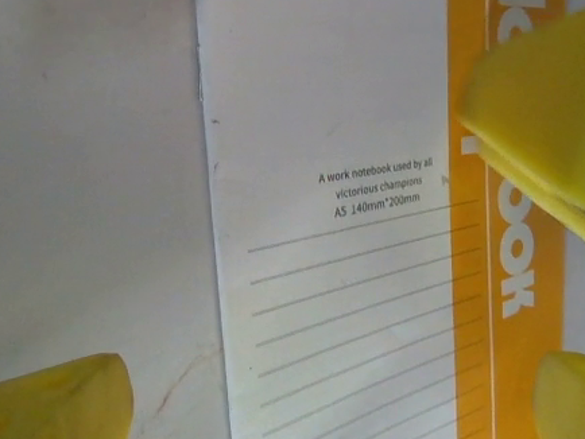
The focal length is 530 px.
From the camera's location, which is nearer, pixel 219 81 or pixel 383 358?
pixel 219 81

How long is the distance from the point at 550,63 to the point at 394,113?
68mm

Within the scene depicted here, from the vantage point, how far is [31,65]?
99 mm

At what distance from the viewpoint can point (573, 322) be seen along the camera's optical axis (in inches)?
8.20

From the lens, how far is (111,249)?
0.113 meters

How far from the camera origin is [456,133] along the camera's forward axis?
15.9 cm

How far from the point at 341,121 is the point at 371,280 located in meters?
0.046

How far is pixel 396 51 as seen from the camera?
0.468 feet

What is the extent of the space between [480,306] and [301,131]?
9.1 centimetres

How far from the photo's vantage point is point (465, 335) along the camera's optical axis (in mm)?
175

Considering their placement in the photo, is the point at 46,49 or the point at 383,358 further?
the point at 383,358

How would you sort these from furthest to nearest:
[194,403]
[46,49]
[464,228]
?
1. [464,228]
2. [194,403]
3. [46,49]

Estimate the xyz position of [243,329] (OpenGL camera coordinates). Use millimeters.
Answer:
(-12, -26, -132)

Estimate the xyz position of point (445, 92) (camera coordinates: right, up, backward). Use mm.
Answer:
(46, 38, -154)

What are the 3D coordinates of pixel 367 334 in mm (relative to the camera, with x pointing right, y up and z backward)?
(21, -33, -152)

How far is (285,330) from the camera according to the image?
0.452ft

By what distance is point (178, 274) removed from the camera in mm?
121

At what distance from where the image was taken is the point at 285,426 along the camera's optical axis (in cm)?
14.3

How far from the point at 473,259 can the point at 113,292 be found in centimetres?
11.2

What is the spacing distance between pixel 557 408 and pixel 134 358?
0.276 ft

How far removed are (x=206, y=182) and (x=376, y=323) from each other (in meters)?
0.067

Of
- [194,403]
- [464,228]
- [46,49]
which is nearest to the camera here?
[46,49]

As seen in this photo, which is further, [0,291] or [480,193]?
[480,193]
